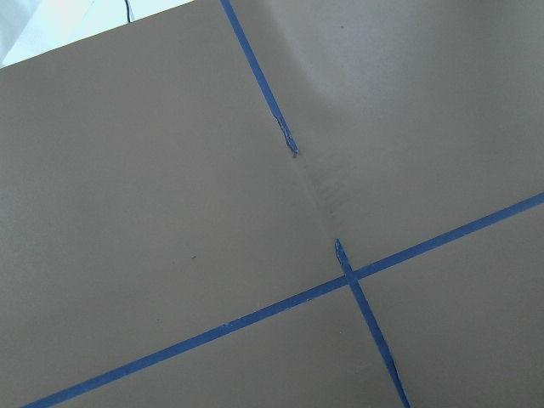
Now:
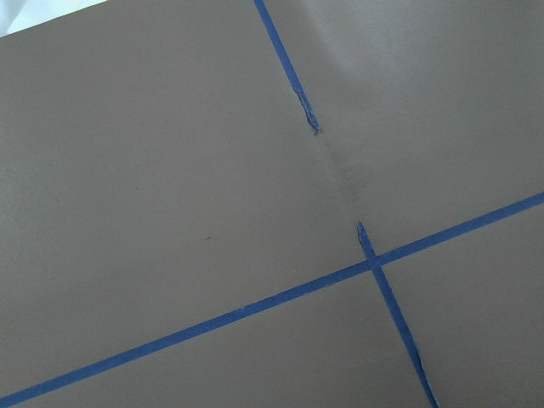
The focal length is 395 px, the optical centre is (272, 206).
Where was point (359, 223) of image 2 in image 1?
[336, 240]
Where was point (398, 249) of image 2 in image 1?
[374, 264]
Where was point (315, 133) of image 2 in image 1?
[294, 156]
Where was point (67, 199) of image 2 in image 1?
[59, 223]
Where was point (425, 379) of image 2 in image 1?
[402, 388]
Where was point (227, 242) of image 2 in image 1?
[212, 261]
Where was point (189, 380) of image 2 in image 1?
[177, 394]
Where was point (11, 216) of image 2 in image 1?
[6, 240]
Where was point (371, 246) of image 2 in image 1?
[348, 262]
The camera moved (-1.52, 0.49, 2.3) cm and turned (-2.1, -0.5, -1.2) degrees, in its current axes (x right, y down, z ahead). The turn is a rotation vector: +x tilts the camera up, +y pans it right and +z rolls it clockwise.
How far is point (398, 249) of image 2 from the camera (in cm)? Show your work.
Same point in image 1: (374, 264)
Lens distortion: small
With the camera's turn undone = (374, 264) rotated by (2.1, 0.5, 1.2) degrees = (376, 252)
Shift in x = 376 − 398 = -22 px
Pixels from centre = 376 − 272 = 104 px
Depth = (focal length × move right − pixels from centre × move ahead) / shift = (395 × (-1.52) − 104 × 2.3) / (-22) = (-600.4 − 239.2) / (-22) = -839.6 / (-22) = 38.2 cm
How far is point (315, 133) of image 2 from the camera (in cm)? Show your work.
Same point in image 1: (294, 156)
Lens distortion: small
With the camera's turn undone = (294, 156) rotated by (2.1, 0.5, 1.2) degrees = (299, 142)
Shift in x = 299 − 315 = -16 px
Pixels from centre = 299 − 272 = 27 px
Depth = (focal length × move right − pixels from centre × move ahead) / shift = (395 × (-1.52) − 27 × 2.3) / (-16) = (-600.4 − 62.1) / (-16) = -662.5 / (-16) = 41.4 cm
